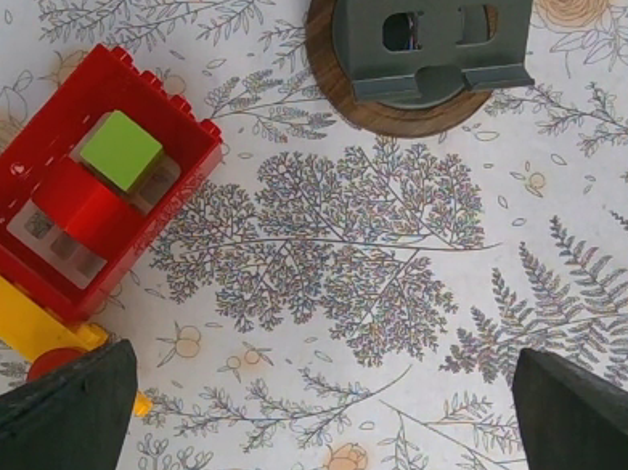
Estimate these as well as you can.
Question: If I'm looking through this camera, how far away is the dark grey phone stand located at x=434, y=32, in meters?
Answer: The dark grey phone stand located at x=434, y=32 sits about 0.259 meters away.

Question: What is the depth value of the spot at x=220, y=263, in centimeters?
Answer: Its depth is about 32.1 centimeters.

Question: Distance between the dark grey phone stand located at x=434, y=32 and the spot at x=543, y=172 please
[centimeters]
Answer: 10.3 centimeters or so.

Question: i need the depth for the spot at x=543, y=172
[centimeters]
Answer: Its depth is about 32.6 centimeters.

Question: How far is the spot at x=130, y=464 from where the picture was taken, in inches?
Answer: About 12.5 inches from the camera.

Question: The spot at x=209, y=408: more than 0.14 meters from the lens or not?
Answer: Yes.

